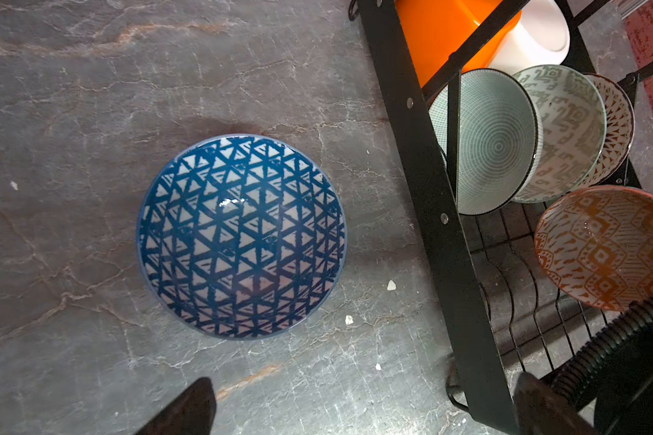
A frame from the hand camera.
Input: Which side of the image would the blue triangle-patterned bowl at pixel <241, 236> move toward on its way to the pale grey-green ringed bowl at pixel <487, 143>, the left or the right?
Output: right
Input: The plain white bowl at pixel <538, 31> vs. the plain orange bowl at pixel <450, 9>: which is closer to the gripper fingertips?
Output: plain orange bowl
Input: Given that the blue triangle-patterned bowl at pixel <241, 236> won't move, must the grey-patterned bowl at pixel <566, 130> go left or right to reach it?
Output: left
